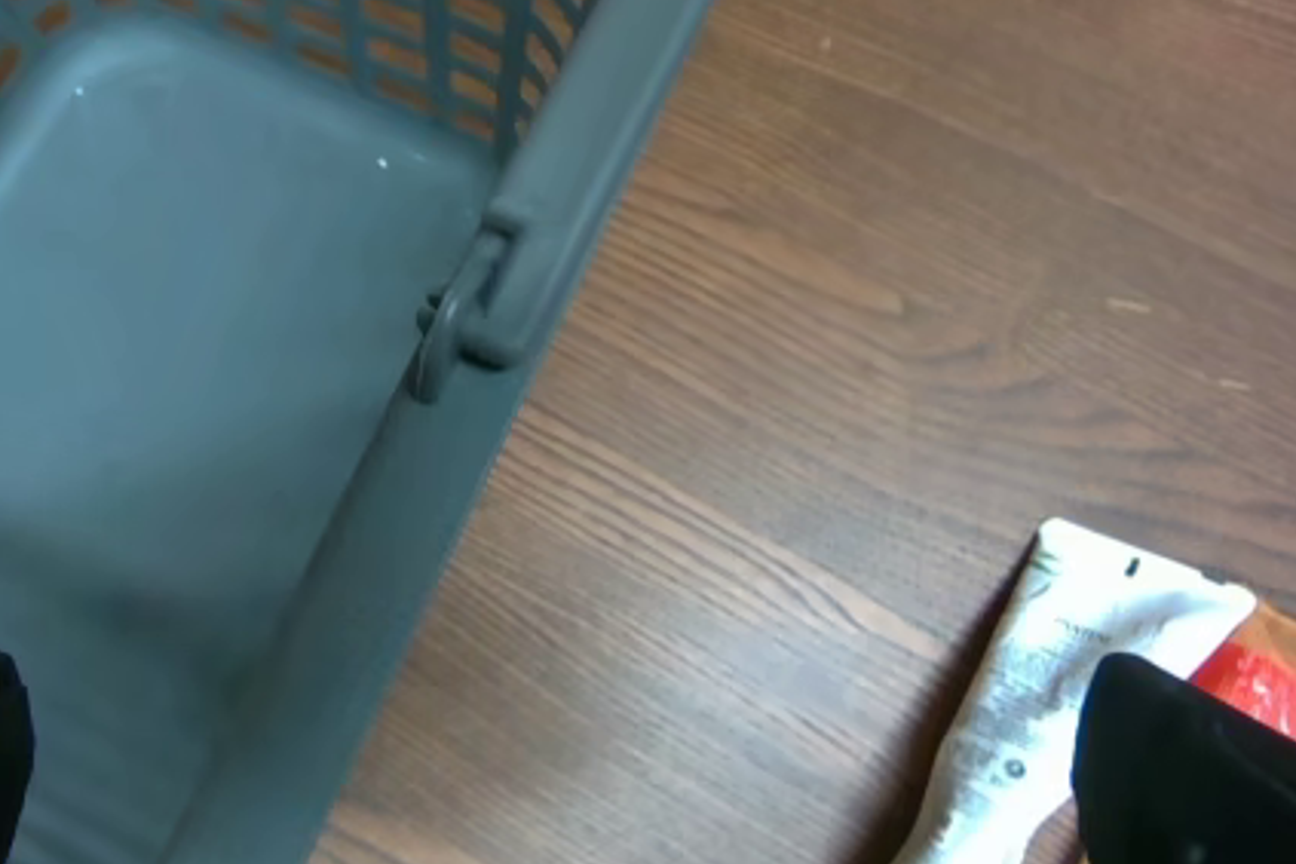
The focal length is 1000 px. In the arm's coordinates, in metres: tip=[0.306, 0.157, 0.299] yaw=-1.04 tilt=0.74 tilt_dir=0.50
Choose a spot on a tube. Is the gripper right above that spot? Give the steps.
Tube: at (1104, 598)
Going straight down, the gripper lands at: (515, 668)
Gap right in the image ≈ 0.216 m
Gap up in the image ≈ 0.026 m
Image right, in the arm's axes = (cos(yaw), sin(yaw)) = (cos(-1.04), sin(-1.04)) = (0.506, -0.862)
Image up, in the arm's axes = (-sin(yaw), cos(yaw)) = (0.862, 0.506)
Move = gap right * image right + gap up * image up = 0.216 * (0.506, -0.862) + 0.026 * (0.862, 0.506) = (0.132, -0.173) m
New position = tip + move = (0.306, 0.157) + (0.132, -0.173) = (0.438, -0.016) m
Distance to move = sqrt(0.132^2 + (-0.173)^2) = 0.218 m
Lined up (within 0.02 m)? 0.218 >= 0.02, so no
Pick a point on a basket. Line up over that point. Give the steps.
Basket: at (102, 111)
Going straight down, the gripper lands at: (515, 668)
Gap right in the image ≈ -0.179 m
Gap up in the image ≈ 0.224 m
Image right, in the arm's axes = (cos(yaw), sin(yaw)) = (cos(-1.04), sin(-1.04)) = (0.506, -0.862)
Image up, in the arm's axes = (-sin(yaw), cos(yaw)) = (0.862, 0.506)
Move = gap right * image right + gap up * image up = -0.179 * (0.506, -0.862) + 0.224 * (0.862, 0.506) = (0.103, 0.268) m
New position = tip + move = (0.306, 0.157) + (0.103, 0.268) = (0.409, 0.425) m
Distance to move = sqrt(0.103^2 + 0.268^2) = 0.287 m
Lined up before the move (within 0.02 m)? 0.287 >= 0.02, so no
